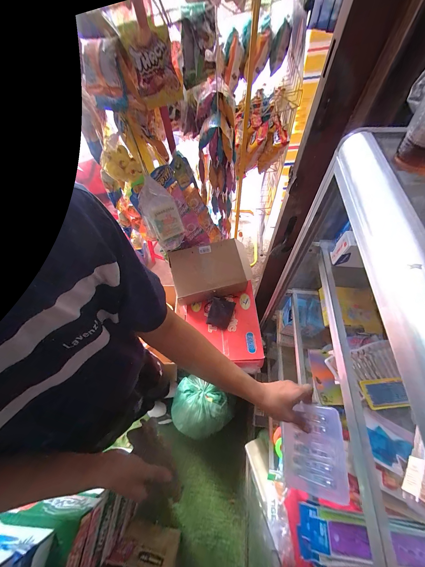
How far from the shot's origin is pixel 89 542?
547mm

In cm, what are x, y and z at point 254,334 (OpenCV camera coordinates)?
(16.2, 19.6, 78.7)

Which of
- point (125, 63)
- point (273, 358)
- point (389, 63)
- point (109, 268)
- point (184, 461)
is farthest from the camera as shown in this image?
point (184, 461)

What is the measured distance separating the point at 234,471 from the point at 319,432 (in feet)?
3.124

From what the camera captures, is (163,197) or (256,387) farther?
(163,197)

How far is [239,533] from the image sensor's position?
944 mm

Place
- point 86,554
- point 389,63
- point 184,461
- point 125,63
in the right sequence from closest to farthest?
point 389,63, point 125,63, point 86,554, point 184,461

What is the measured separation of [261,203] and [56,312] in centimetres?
140.1

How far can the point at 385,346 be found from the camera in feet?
1.537

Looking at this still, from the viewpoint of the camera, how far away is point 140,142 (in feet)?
1.944

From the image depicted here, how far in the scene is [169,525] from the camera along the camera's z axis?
0.953m

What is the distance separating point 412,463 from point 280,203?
6.769 ft

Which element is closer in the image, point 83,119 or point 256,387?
point 256,387

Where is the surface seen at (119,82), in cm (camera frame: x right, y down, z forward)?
(-19.6, -42.2, 42.9)

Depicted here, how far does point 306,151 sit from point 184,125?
47.2 centimetres

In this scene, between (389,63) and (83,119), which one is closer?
(389,63)

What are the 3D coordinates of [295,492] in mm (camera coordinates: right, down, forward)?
(211, 529, 516)

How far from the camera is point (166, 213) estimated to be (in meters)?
0.676

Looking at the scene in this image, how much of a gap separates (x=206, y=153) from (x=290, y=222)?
1.217 feet

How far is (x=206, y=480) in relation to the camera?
1.060 metres

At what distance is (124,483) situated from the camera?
33.5 cm

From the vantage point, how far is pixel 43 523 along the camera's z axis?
0.494 meters

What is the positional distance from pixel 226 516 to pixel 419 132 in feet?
4.914
